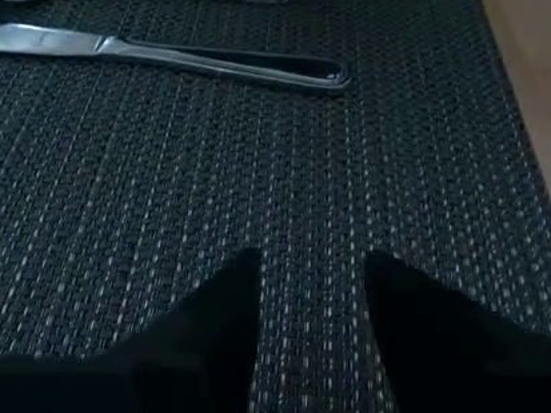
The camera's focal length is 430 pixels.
From the fingertips, the distance to the silver knife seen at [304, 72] comes to 11.0 centimeters.
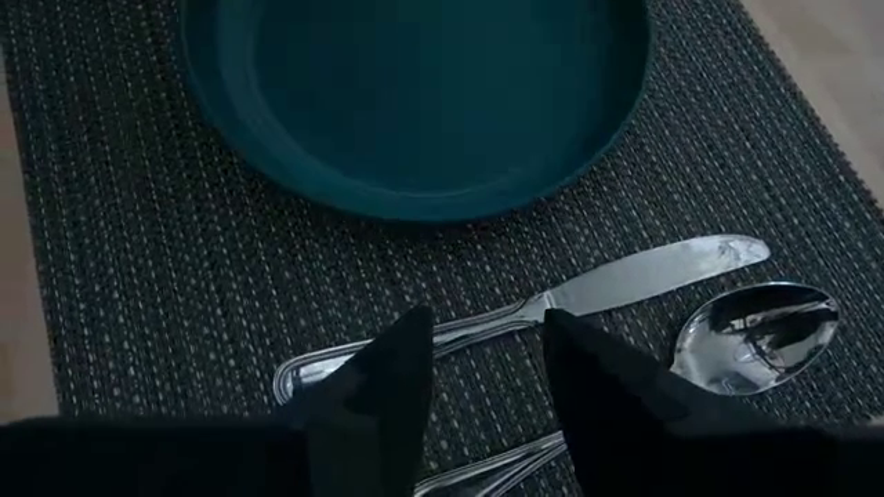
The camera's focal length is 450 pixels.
From the fingertips, the distance to the spoon comes to 12.6 centimeters.
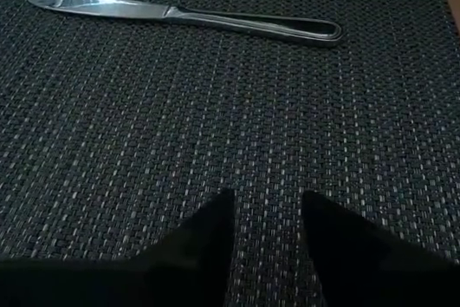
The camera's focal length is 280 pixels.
From the fingertips, the distance to the silver knife comes to 12.1 centimeters.
